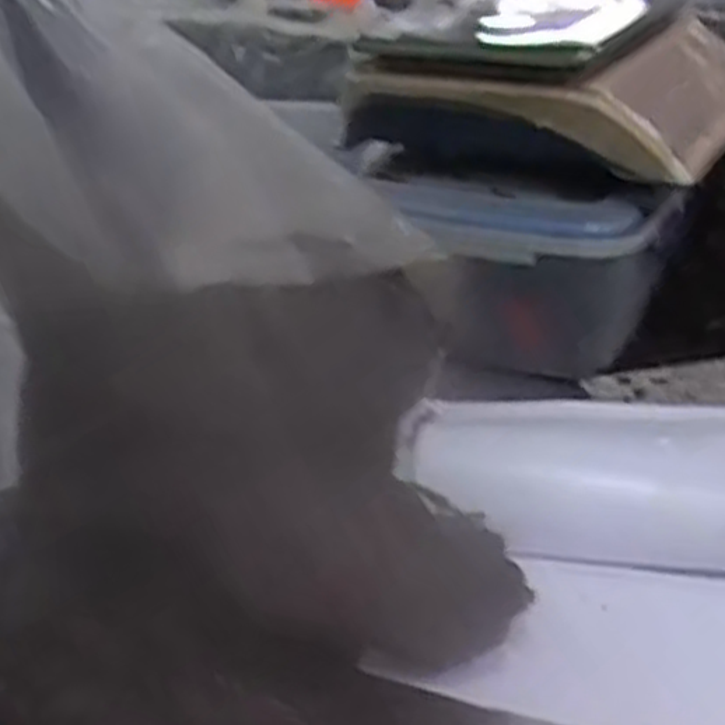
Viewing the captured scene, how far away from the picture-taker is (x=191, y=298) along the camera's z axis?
744 mm

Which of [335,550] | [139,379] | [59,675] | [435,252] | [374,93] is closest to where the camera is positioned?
[59,675]

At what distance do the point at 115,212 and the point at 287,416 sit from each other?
18.0 centimetres

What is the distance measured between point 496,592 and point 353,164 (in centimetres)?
55.8

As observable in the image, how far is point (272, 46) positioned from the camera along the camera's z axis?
153.7 centimetres

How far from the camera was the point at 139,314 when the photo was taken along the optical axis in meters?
0.720

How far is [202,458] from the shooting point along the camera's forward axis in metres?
0.686

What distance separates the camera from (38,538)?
62.3 centimetres

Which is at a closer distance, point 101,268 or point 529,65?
point 101,268

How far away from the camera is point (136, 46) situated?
790 mm

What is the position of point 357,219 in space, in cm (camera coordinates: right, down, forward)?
(-0.4, -11.6, 86.3)

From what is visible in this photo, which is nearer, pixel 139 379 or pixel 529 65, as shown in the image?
pixel 139 379

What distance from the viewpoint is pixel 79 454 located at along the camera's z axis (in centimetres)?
65.7

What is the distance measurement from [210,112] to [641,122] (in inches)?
14.05

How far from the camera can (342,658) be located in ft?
1.822

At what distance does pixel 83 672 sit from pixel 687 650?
379mm

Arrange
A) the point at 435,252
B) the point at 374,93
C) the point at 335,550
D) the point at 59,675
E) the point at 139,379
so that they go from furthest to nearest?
the point at 374,93 → the point at 435,252 → the point at 139,379 → the point at 335,550 → the point at 59,675

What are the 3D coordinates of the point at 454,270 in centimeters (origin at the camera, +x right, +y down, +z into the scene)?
(7.7, -7.7, 89.2)

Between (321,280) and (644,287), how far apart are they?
0.989 ft

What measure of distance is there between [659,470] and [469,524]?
152 millimetres

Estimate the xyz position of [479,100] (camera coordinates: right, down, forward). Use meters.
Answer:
(0.104, -0.232, 0.942)

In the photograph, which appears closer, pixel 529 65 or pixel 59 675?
pixel 59 675

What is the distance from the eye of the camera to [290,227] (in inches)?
33.34
